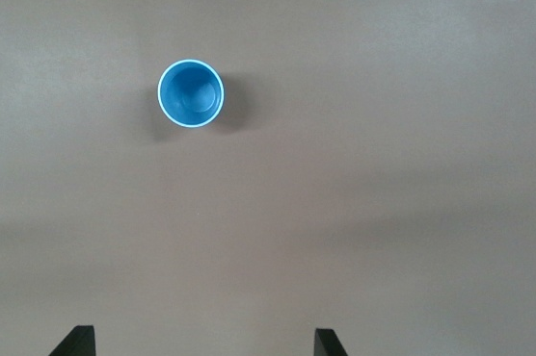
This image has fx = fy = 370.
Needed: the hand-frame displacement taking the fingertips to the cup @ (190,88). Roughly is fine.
left: 5 centimeters; up: 18 centimeters; forward: 39 centimeters
